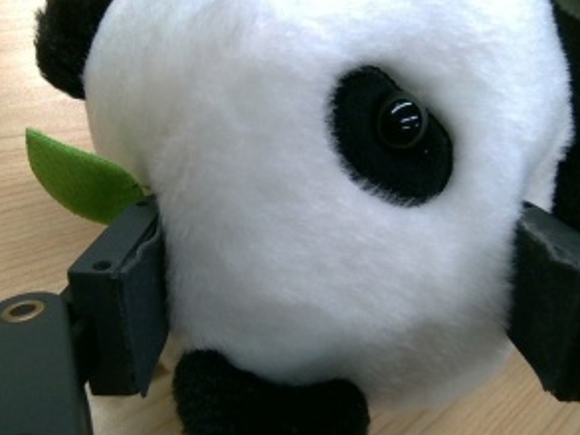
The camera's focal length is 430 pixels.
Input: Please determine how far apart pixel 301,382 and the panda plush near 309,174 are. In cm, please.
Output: Around 4.3 centimeters.
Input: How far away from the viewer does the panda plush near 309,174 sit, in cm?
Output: About 8.1 centimeters.
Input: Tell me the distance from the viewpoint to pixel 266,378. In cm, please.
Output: 8.8 centimeters or so.
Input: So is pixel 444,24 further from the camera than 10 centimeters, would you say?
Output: Nope.
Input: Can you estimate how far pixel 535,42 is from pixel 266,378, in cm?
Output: Close to 8.8 centimeters.
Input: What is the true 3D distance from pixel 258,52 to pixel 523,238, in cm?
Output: Straight line: 5.8 centimeters.
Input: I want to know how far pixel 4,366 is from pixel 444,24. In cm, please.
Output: About 9.1 centimeters apart.
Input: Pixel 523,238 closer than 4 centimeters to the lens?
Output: Nope.
